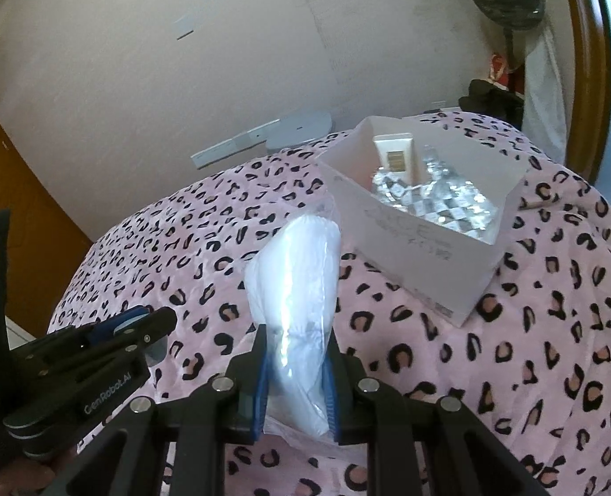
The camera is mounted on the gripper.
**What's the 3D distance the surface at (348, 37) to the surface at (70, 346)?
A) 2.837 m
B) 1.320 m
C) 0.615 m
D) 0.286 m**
B

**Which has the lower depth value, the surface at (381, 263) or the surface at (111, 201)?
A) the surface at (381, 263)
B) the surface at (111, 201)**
A

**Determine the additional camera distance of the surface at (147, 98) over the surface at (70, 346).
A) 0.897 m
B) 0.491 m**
A

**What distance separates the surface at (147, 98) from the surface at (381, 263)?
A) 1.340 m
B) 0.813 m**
A

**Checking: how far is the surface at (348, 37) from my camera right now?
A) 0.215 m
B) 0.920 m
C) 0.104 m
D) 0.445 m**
B

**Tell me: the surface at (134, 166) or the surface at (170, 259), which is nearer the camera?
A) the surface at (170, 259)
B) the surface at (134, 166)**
A

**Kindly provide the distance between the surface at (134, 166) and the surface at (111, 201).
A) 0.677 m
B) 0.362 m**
B

